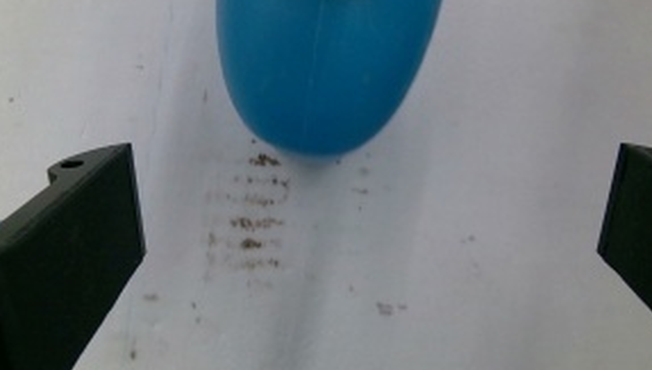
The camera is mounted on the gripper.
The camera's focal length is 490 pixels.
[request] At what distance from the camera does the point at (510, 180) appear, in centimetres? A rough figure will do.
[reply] Approx. 27 cm.
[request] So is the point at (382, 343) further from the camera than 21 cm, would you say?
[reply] Yes.
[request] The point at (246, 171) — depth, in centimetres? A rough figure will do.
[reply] Approx. 27 cm.
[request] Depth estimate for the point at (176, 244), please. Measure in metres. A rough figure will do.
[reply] Approx. 0.27 m.
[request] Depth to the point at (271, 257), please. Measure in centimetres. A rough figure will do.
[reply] Approx. 27 cm.
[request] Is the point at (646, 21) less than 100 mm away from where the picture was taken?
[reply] No.
